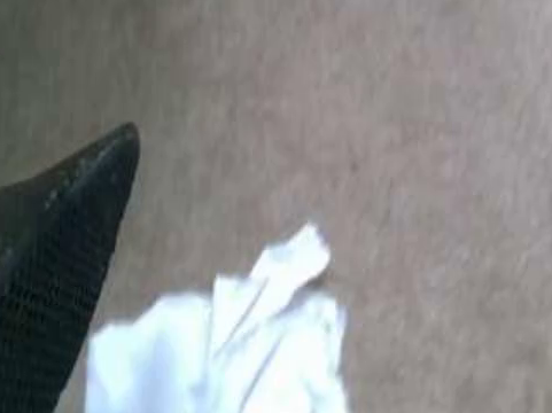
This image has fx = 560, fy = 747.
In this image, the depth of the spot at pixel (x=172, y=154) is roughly 25 cm.
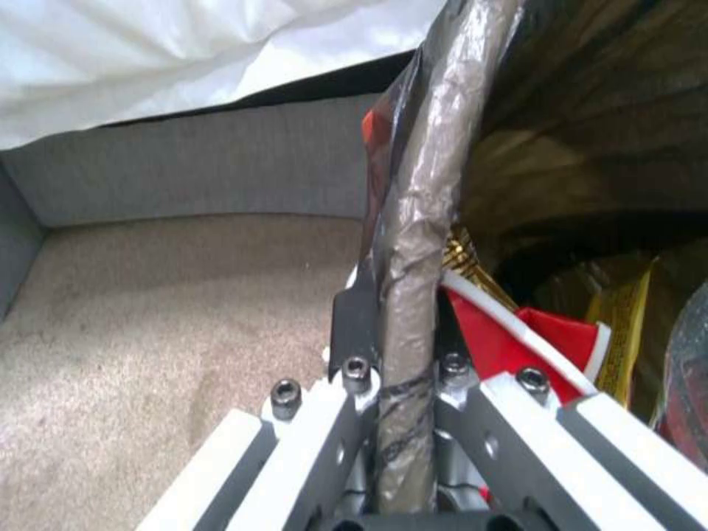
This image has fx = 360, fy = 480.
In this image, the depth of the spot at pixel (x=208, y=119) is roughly 52 cm.
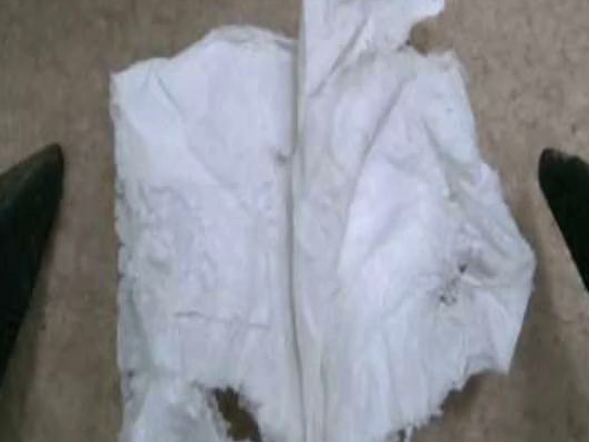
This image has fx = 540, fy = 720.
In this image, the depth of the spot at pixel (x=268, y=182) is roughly 12 cm.
